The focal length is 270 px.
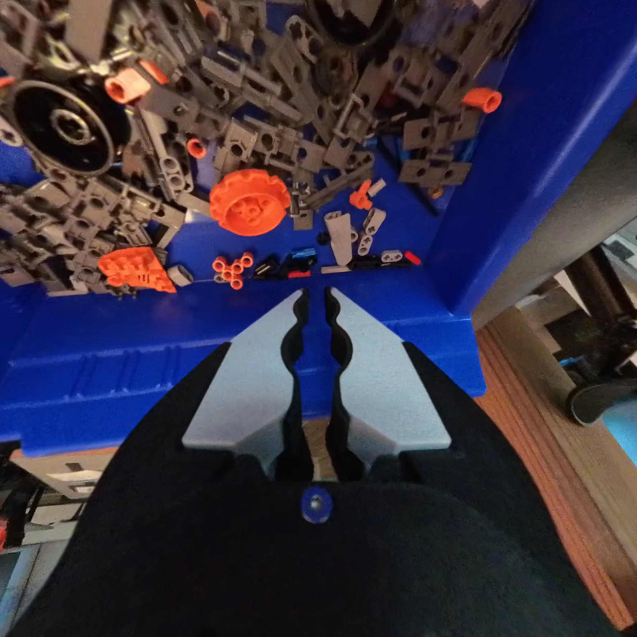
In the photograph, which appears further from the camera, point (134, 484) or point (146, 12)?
point (146, 12)

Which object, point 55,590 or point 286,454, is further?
point 286,454

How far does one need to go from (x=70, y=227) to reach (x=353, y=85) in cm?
14.5

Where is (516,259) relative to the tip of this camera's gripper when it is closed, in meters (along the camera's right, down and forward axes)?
(0.144, -0.028, 0.043)

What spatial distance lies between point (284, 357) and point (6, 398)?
6.46 inches

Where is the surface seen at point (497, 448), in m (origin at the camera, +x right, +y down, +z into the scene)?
(0.042, 0.030, 0.062)

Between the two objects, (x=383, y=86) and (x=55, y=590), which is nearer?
(x=55, y=590)

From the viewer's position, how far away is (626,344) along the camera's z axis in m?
0.247

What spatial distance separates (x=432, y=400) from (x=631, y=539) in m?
0.366

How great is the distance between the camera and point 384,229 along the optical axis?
0.175 m

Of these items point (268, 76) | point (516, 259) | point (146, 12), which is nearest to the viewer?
point (146, 12)

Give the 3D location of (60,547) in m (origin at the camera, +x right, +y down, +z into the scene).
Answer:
(-4.237, 3.769, 4.390)

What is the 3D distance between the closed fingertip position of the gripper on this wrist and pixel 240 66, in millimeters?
97

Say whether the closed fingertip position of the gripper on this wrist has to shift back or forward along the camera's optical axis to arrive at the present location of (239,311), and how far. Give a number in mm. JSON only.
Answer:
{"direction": "forward", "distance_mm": 23}

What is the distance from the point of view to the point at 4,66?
8.9 centimetres

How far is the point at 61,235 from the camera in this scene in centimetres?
13.7

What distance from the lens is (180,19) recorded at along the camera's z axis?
8.3 cm

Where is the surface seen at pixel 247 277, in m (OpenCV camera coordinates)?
(-0.050, -0.029, 0.190)

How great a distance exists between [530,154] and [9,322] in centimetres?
27.6

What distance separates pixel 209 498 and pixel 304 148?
0.132 metres

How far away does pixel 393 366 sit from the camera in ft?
0.277

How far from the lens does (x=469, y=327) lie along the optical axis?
178 mm

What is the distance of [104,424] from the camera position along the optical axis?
0.137 meters

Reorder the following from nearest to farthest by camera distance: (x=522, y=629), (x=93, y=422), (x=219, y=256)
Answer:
1. (x=522, y=629)
2. (x=93, y=422)
3. (x=219, y=256)

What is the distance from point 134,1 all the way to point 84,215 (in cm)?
8.7

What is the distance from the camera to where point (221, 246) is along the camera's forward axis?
0.551 feet

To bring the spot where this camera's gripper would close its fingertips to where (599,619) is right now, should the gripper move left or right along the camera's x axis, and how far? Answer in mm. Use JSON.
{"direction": "right", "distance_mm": 42}
